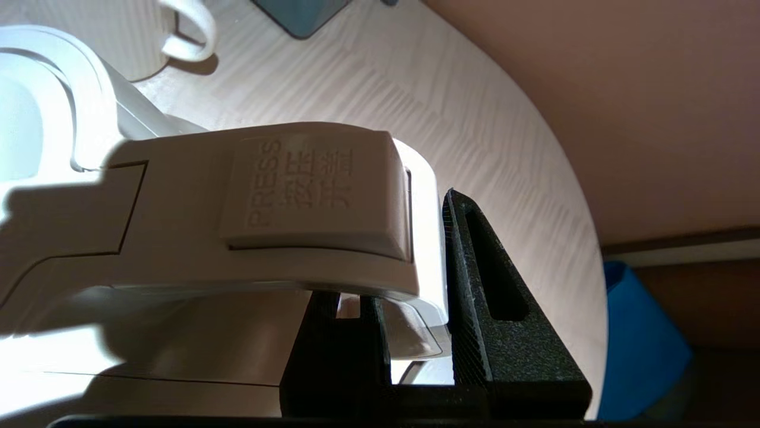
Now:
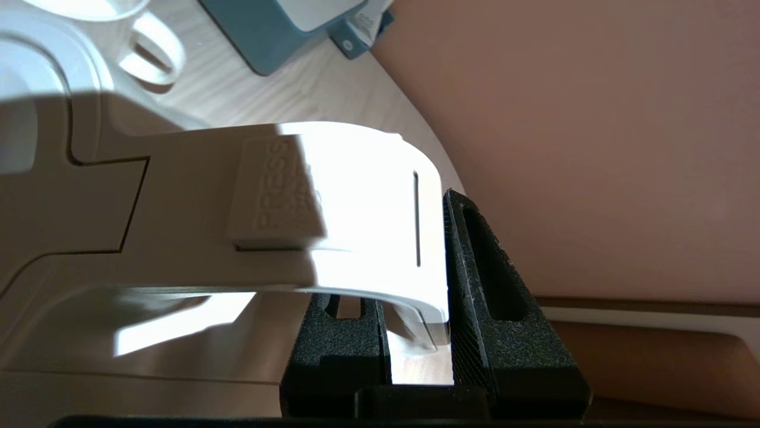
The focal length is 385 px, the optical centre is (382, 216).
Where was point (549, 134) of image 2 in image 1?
[645, 30]
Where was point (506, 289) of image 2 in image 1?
on the gripper
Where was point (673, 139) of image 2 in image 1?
out of view
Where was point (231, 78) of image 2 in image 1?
[271, 48]
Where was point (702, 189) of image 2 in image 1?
out of view
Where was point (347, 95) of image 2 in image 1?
[395, 43]
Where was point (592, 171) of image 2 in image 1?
[715, 62]
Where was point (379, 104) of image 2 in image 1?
[432, 47]
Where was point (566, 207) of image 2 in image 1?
[683, 120]
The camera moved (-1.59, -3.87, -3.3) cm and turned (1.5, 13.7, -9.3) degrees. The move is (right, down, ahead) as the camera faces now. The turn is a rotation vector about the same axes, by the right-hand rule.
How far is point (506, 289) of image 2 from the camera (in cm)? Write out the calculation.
Match in image 1: it moves with the camera, so can't triangulate
Estimated depth ≈ 8.7 cm
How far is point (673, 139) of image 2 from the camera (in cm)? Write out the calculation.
Match in image 1: out of view, so can't triangulate
Estimated depth ≈ 42.4 cm
